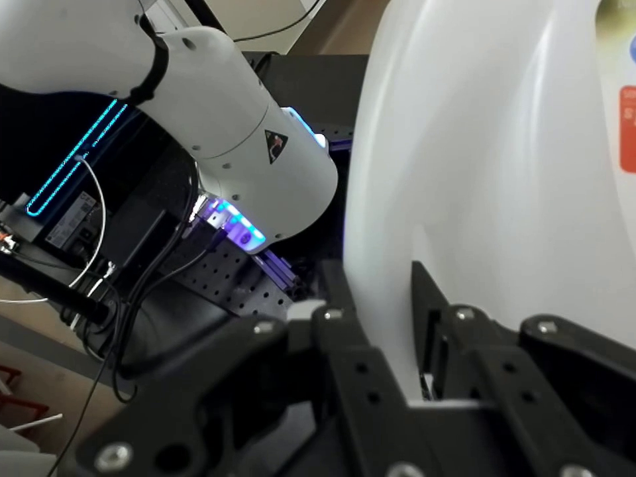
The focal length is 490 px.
Pixel (101, 443) lies at roughly 8 cm from the camera.
The range from the camera to pixel (211, 84) is 46 cm.
Comparing pixel (68, 236) with pixel (28, 456), the object at greater depth is pixel (28, 456).
Looking through the camera, pixel (521, 334) is about 13 cm away.
Seen from the camera, pixel (206, 265) lies at a depth of 66 cm.
